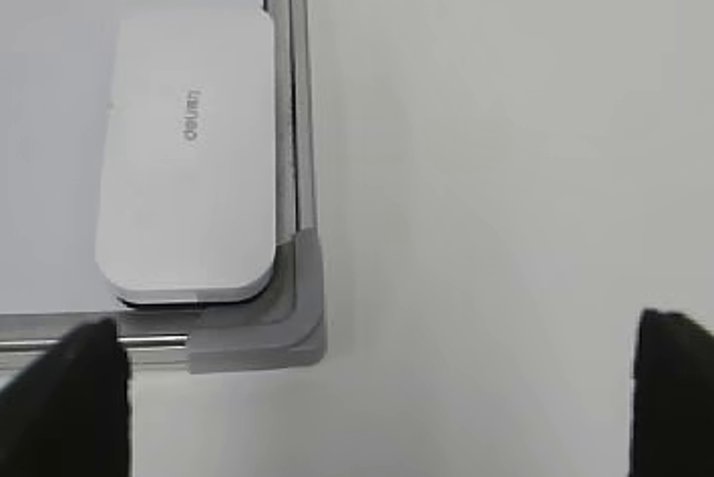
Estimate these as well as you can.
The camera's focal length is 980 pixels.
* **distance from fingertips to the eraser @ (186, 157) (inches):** 9.3
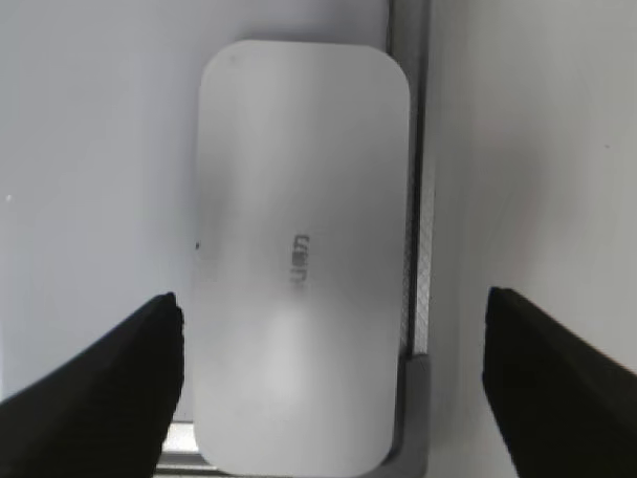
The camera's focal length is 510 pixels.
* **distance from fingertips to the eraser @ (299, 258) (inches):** 1.4
